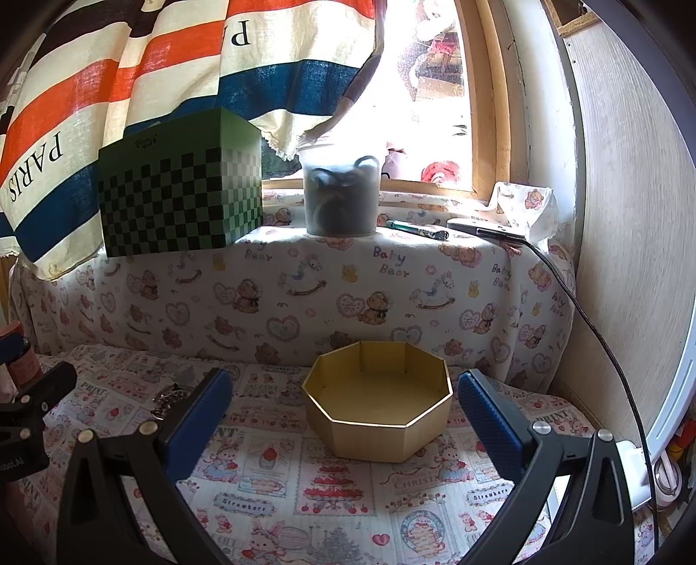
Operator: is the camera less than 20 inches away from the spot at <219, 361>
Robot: Yep
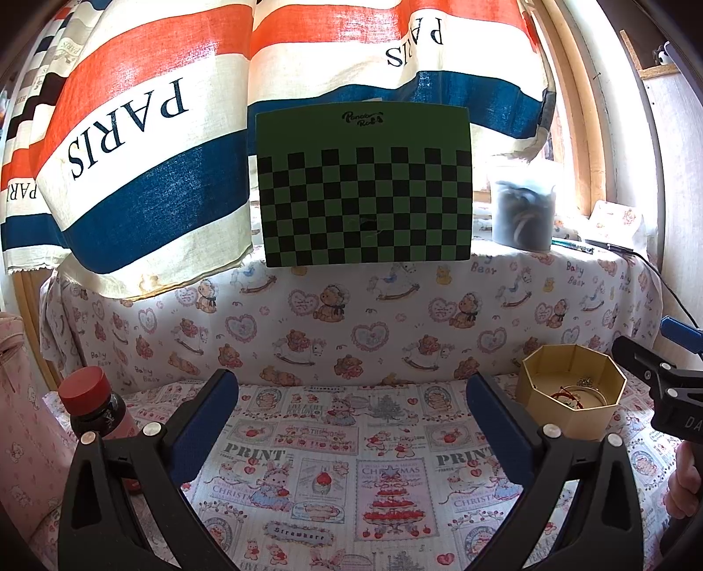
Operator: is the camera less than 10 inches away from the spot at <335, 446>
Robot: Yep
